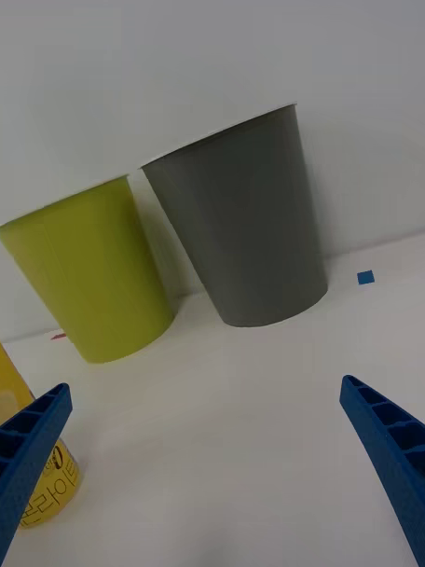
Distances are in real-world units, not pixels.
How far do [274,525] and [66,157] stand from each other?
59.2cm

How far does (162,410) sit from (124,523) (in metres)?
0.119

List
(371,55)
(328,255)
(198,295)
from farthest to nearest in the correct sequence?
1. (198,295)
2. (328,255)
3. (371,55)

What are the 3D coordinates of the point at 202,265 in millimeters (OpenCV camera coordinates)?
(-12, -23, 457)

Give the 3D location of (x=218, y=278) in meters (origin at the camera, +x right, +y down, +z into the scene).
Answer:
(0.007, -0.006, 0.450)

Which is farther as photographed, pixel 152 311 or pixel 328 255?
pixel 328 255

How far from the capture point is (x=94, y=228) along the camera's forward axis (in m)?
0.458

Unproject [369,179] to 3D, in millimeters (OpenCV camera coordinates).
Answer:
(228, -151, 532)

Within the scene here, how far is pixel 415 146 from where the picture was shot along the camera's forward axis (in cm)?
50.4

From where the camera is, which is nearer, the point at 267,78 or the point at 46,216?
the point at 46,216

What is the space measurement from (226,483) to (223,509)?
0.020 metres

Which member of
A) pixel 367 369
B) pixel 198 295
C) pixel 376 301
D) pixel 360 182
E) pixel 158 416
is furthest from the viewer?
pixel 198 295

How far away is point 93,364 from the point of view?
0.534 metres

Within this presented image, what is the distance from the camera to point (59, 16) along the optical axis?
20.36 inches

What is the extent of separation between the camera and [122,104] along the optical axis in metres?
0.549

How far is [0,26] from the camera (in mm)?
538

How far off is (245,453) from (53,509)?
0.526ft

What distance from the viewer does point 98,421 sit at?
0.393 meters

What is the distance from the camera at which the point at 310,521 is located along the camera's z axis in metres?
0.215

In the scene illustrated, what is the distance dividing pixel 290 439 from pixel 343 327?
0.508 ft

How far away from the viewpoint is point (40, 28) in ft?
1.733

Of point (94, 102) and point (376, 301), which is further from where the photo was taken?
point (94, 102)

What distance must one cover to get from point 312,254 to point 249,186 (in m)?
0.123
